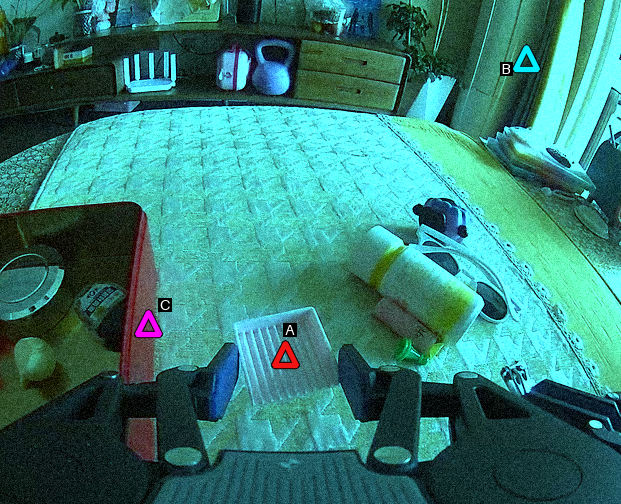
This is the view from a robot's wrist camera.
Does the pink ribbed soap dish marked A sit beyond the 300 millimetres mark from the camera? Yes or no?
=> no
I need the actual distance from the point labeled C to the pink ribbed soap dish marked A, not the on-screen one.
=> Measured point to point, the point labeled C and the pink ribbed soap dish marked A are 105 millimetres apart.
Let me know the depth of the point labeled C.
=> The camera is separated from the point labeled C by 206 millimetres.
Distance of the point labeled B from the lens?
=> The point labeled B is at a depth of 1340 millimetres.
